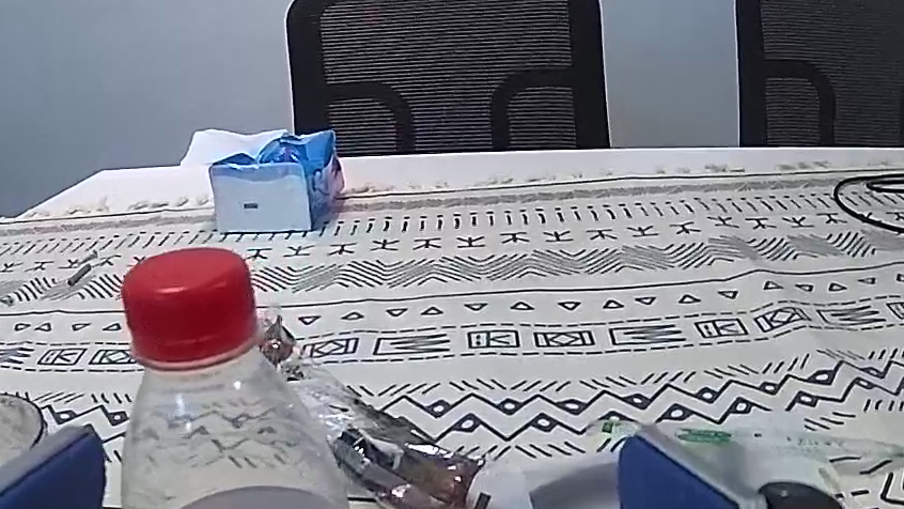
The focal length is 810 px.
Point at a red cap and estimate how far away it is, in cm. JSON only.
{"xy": [188, 303], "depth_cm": 18.4}
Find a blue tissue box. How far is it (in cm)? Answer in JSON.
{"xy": [283, 187], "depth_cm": 78.5}
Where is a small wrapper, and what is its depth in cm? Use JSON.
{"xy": [425, 481], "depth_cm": 34.8}
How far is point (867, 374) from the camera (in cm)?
41.1
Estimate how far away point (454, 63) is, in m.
1.127
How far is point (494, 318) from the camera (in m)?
0.560
